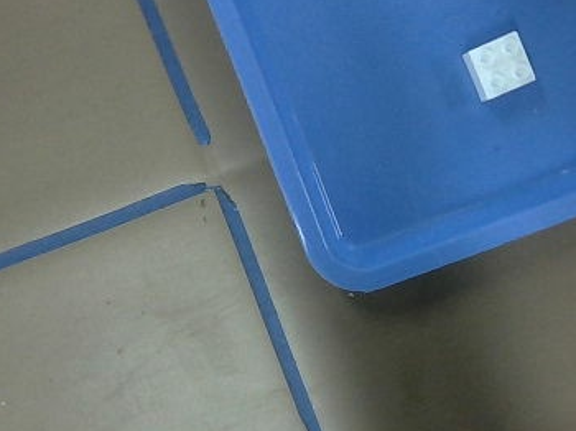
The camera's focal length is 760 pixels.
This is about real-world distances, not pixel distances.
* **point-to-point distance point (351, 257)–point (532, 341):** 13 centimetres
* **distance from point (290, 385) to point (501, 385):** 14 centimetres
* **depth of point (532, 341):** 50 centimetres
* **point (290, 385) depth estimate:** 51 centimetres
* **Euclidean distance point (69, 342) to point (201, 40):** 22 centimetres
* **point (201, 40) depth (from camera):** 49 centimetres
